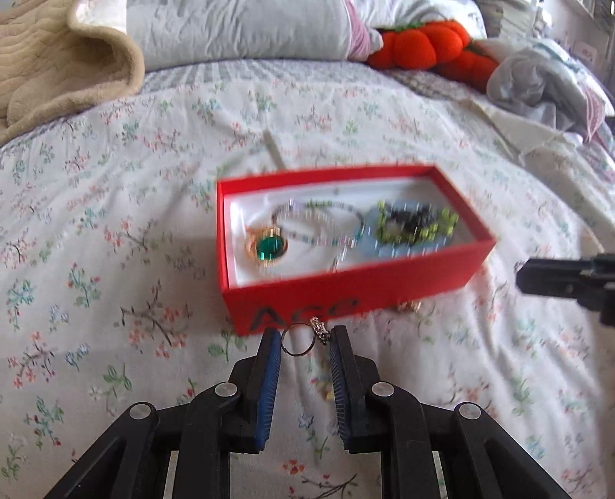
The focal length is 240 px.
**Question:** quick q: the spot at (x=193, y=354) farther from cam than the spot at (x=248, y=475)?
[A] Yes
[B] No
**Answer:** [A]

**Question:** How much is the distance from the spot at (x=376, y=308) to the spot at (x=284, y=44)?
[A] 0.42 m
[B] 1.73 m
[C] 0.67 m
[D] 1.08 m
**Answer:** [C]

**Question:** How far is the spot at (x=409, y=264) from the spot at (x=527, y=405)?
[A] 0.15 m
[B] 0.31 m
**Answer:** [A]

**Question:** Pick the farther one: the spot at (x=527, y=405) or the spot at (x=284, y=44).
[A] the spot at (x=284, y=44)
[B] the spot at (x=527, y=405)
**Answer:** [A]

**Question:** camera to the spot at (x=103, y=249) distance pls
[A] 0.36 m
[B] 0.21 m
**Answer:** [B]

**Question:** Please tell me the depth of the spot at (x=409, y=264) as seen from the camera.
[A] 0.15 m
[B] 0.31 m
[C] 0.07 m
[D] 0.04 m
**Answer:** [A]

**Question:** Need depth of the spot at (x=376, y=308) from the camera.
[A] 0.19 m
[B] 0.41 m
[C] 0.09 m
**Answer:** [A]

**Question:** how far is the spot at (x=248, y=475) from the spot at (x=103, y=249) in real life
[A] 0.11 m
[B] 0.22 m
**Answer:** [B]

